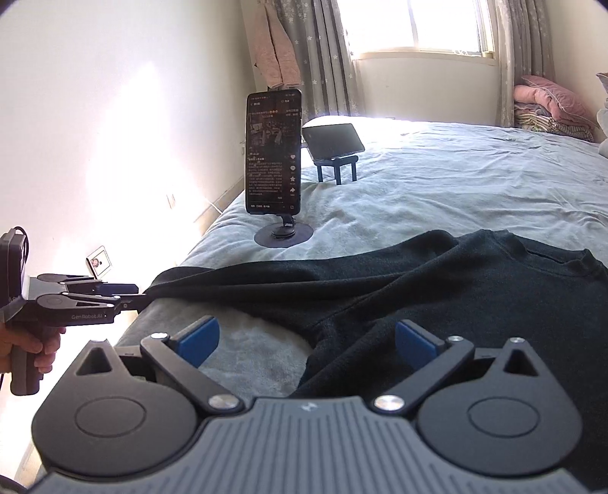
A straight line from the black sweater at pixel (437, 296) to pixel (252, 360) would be 17.3 cm long.
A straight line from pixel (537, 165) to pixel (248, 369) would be 84.1 cm long.
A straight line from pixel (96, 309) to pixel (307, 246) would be 25.3 cm long.
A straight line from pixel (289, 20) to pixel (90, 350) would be 232.4 cm long.
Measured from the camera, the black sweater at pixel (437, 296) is 24.2 cm away.
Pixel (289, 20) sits 157.7 cm from the camera.
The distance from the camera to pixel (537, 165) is 56.2 cm.
